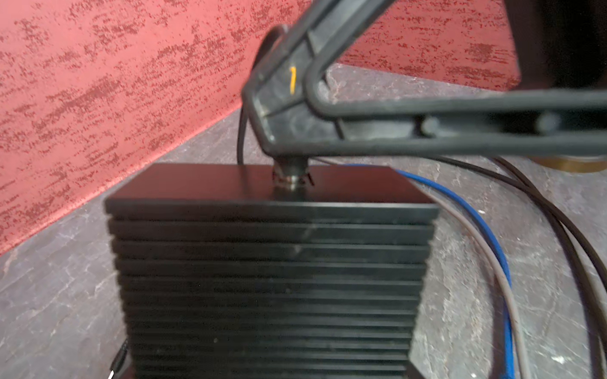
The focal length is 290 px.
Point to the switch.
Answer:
(271, 279)

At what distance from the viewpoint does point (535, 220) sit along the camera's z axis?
0.332 metres

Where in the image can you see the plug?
(291, 174)

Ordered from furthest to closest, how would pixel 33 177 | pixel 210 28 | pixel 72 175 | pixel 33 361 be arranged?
pixel 210 28 → pixel 72 175 → pixel 33 177 → pixel 33 361

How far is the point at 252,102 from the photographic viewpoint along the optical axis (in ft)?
0.193

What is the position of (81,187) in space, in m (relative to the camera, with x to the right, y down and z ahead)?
(-0.354, -0.003, 0.418)

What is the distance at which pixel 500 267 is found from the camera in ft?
0.909

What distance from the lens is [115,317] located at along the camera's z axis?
275 millimetres

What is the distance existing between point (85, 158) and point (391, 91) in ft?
1.750

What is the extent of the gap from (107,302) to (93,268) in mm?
58

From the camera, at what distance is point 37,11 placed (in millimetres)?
308

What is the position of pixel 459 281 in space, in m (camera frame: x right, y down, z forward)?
(0.140, 0.078, 0.288)

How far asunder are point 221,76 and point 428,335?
0.508 m

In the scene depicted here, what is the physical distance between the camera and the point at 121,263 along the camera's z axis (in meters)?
0.056

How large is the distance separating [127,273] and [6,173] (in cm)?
45.9

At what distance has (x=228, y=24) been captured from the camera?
522mm

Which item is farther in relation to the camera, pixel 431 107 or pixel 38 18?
pixel 38 18

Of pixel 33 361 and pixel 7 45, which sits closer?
pixel 33 361

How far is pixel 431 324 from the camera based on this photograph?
26.1cm
